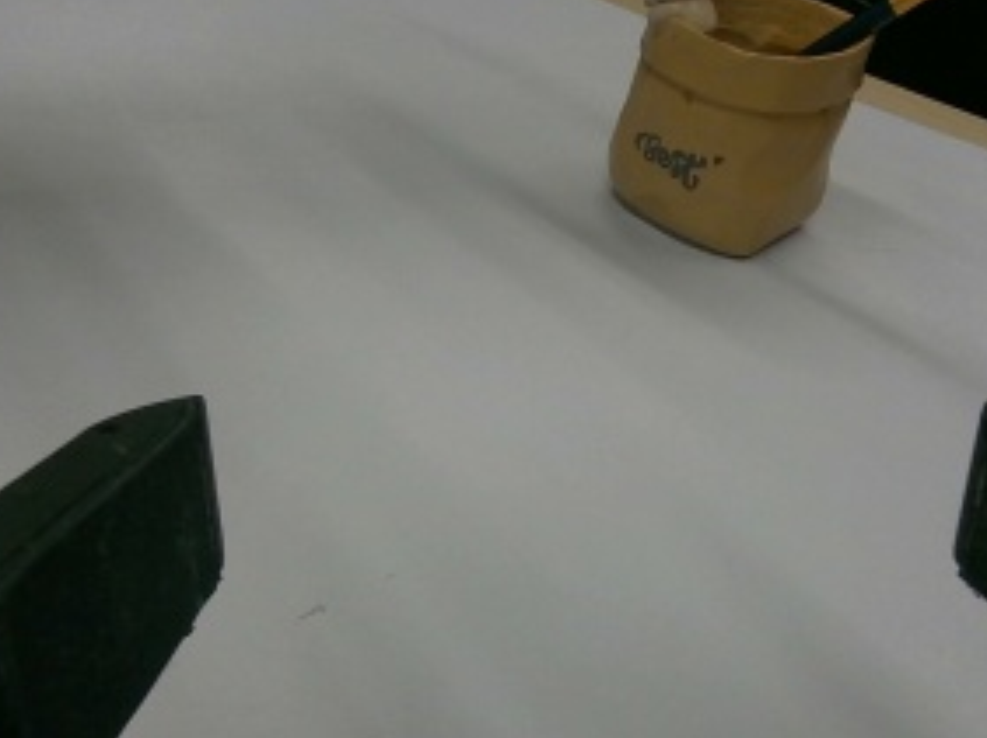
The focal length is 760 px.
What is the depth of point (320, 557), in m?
0.184
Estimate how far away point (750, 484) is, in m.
0.207
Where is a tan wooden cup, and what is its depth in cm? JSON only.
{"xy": [736, 106], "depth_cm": 25.1}
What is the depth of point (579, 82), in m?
0.409
